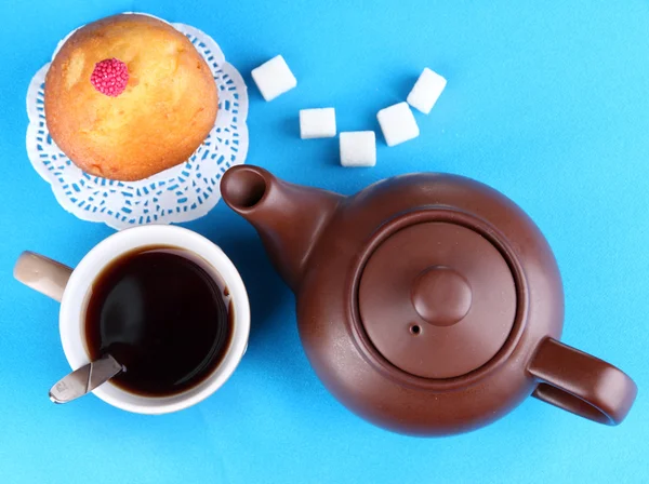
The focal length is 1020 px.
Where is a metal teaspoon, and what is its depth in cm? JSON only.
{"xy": [85, 379], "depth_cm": 45.1}
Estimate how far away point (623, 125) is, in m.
0.55
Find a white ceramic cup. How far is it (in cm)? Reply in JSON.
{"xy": [81, 294], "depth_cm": 47.4}
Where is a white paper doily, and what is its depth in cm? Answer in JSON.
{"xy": [163, 186], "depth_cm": 52.4}
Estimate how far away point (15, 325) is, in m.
0.54
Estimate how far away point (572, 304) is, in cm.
53.8
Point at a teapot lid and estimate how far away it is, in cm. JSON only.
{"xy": [437, 299], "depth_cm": 39.1}
